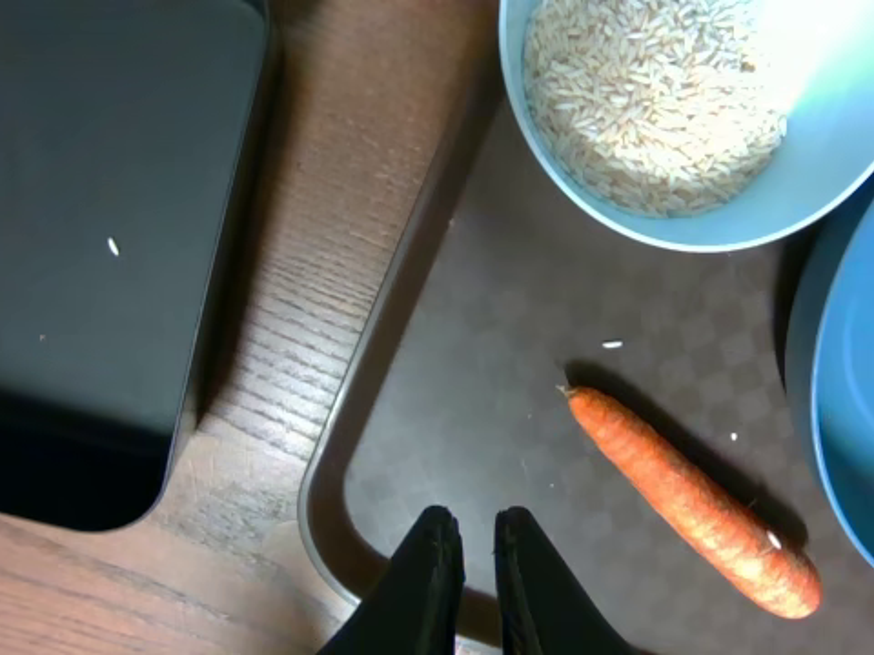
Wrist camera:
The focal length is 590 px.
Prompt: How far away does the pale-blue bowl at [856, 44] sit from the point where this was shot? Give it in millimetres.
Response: 176

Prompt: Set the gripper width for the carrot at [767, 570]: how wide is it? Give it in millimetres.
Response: 22

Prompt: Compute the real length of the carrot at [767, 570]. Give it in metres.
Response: 0.123

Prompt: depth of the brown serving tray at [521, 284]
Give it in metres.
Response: 0.216

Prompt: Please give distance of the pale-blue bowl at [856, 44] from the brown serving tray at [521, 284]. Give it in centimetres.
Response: 12.6

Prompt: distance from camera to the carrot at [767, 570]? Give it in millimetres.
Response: 217

